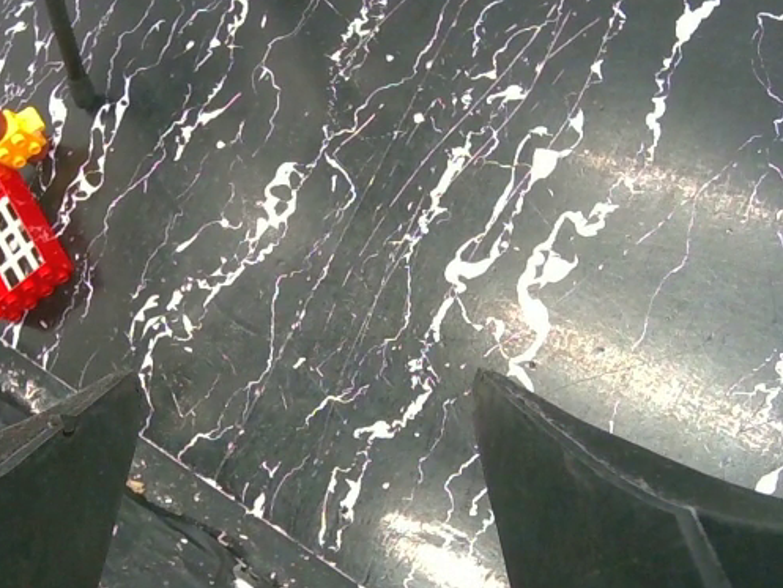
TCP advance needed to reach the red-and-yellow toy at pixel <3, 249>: 25.1 cm.
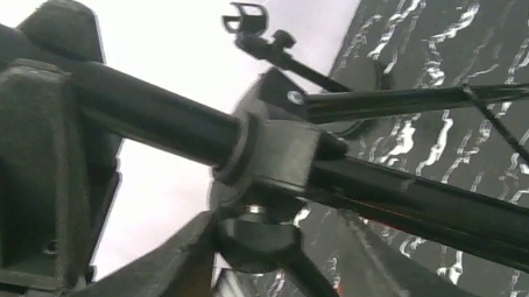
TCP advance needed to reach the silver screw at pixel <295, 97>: 4.3 cm.
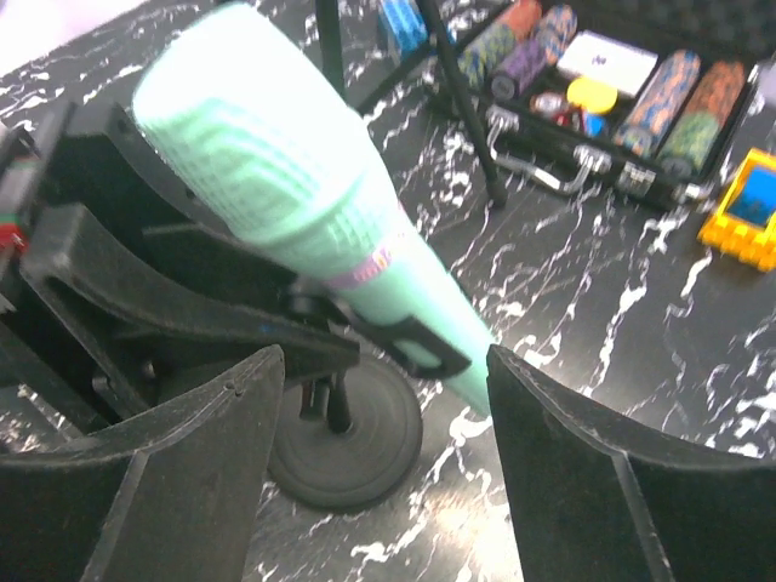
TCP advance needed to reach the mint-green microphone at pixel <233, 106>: 0.9 cm.
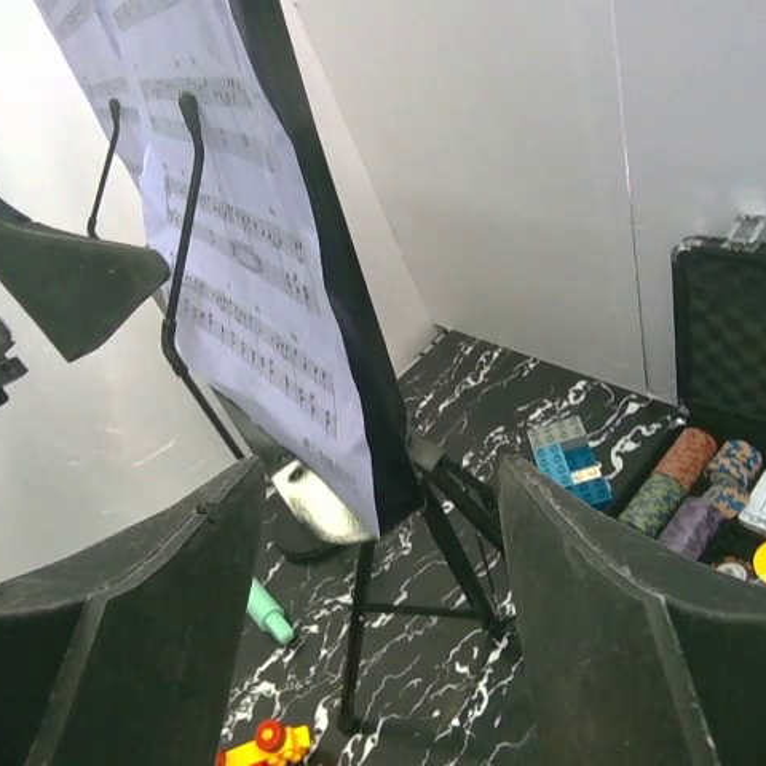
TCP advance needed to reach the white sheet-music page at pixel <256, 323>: 9.0 cm.
